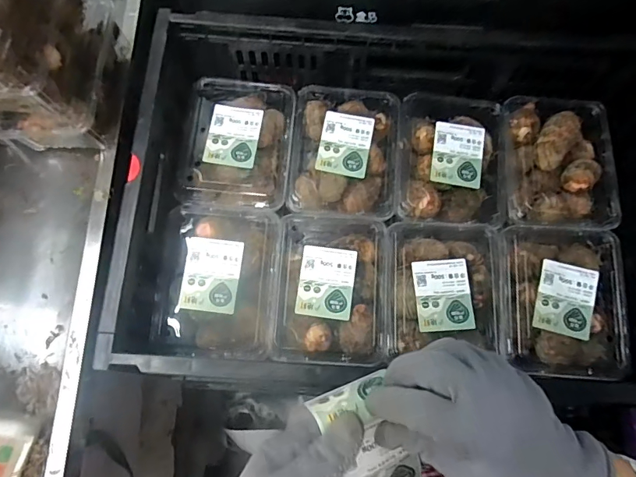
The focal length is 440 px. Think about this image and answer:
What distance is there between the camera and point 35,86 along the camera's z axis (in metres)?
0.436

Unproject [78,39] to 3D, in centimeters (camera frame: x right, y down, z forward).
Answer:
(-26.4, -21.6, 50.6)

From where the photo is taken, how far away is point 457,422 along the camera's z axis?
0.765ft

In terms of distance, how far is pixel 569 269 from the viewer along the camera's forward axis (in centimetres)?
50.0

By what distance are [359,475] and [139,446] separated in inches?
34.90

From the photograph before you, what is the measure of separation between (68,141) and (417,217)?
43.9cm

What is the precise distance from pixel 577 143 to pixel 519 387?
44.7 cm

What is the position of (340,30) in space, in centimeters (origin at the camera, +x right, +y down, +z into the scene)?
(2.6, -22.8, 51.7)

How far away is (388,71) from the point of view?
57.3 centimetres

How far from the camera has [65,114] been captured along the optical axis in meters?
0.487

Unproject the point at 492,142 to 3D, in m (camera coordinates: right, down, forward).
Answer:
(0.226, -0.120, 0.585)

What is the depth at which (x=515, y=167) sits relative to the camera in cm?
57.4

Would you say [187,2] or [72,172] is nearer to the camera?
[187,2]

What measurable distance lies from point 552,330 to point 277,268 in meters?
0.311

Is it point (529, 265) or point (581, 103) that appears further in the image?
point (581, 103)

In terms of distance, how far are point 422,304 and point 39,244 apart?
0.461 metres

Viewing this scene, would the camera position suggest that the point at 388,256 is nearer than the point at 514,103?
Yes

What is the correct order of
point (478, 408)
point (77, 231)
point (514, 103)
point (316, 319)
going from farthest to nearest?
1. point (514, 103)
2. point (77, 231)
3. point (316, 319)
4. point (478, 408)

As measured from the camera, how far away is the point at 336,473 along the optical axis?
23.2cm

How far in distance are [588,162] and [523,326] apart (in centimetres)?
23.5

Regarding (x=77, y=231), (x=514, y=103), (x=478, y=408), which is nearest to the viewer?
(x=478, y=408)

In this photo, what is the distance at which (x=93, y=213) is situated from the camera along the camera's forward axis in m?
0.515

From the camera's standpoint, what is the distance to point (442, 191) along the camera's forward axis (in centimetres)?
57.1
